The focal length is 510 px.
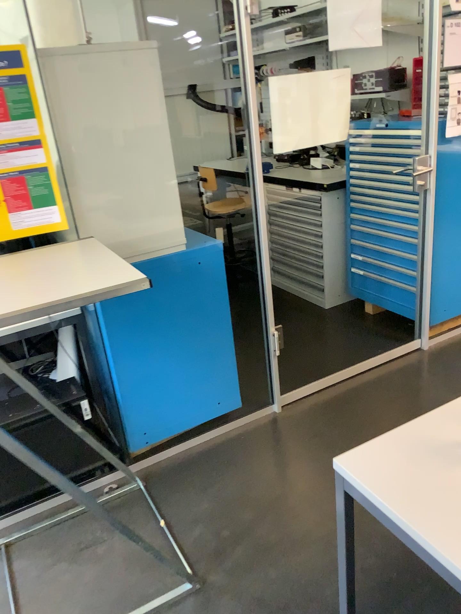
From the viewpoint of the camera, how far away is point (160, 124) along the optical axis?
1.94m

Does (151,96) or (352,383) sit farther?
(352,383)

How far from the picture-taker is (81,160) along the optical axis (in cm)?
185

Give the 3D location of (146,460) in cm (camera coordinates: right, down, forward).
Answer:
(-37, 72, 229)

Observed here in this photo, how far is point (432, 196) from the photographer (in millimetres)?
2664

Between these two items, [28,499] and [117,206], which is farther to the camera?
[28,499]

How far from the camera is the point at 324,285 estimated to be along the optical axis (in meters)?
3.69

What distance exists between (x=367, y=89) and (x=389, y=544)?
2962 millimetres

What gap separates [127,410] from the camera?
2225mm

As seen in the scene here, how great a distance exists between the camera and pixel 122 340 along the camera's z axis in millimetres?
2131

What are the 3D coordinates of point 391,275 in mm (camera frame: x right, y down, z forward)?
(1013, -153, 3191)

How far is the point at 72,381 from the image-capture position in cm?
254

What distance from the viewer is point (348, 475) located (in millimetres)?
1101

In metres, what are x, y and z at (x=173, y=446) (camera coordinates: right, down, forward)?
(-0.26, 0.68, 2.37)

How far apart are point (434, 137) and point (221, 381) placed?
5.37 feet

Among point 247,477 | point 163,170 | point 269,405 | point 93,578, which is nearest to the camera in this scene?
point 93,578

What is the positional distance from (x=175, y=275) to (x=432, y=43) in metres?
1.64

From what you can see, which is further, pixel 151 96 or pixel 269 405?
pixel 269 405

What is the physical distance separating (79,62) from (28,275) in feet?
2.66

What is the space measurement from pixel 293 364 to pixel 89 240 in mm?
1589

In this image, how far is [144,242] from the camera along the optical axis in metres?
2.05

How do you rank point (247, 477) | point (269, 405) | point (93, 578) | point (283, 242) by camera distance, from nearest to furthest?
1. point (93, 578)
2. point (247, 477)
3. point (269, 405)
4. point (283, 242)

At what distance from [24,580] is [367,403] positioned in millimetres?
1673
